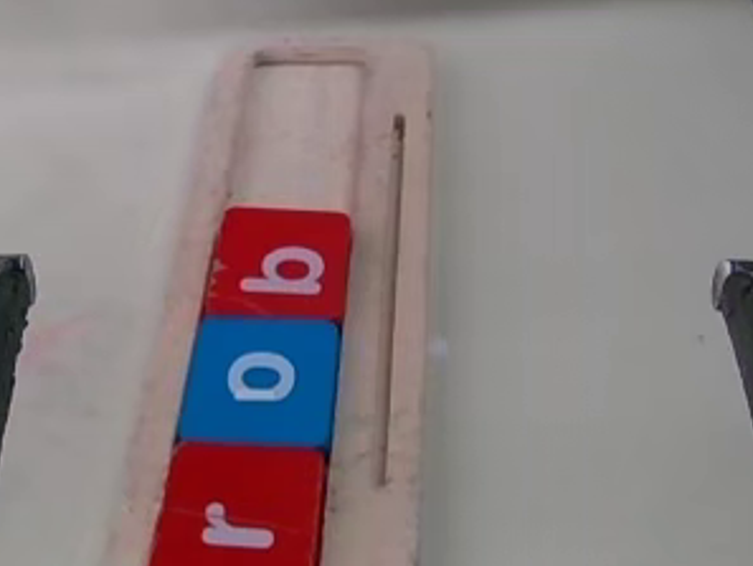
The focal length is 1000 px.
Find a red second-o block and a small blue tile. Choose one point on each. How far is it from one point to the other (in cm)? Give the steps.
Red second-o block: pixel (280, 262), depth ≈ 22.8 cm
Small blue tile: pixel (264, 376), depth ≈ 20.9 cm
Offset in the image plane ≈ 2.3 cm
Depth offset = 22.8 − 20.9 = 1.9 cm
Total distance = √(offset in the image plane² + depth offset²) = √(2.3² + 1.9²) = 3.0 cm
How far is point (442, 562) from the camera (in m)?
0.187
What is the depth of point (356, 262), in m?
0.230
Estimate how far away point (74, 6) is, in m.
0.300
